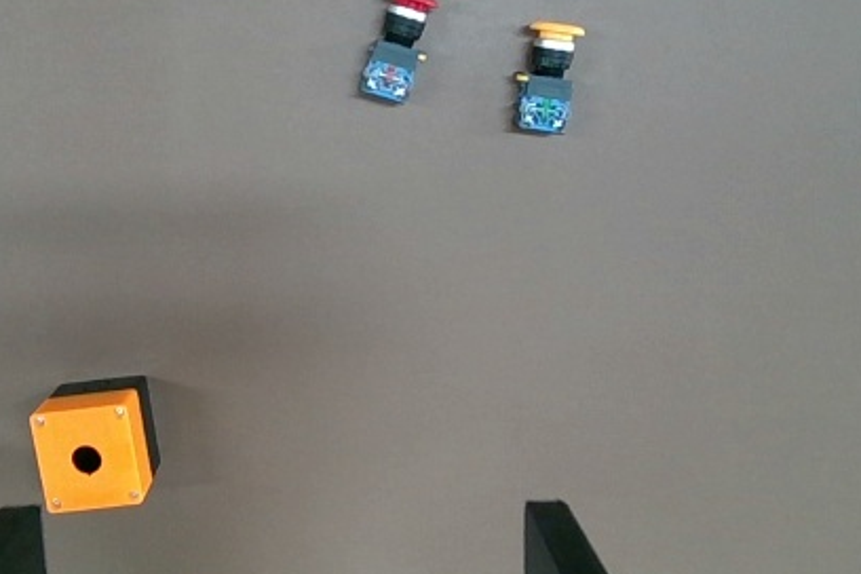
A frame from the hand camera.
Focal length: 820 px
Question: Tell me the distance from the camera to the orange box. Tell me briefly.
Answer: Around 23.2 in.

Question: What would you say the width of the orange box is? Tell me briefly.
Answer: It measures about 3.4 in.

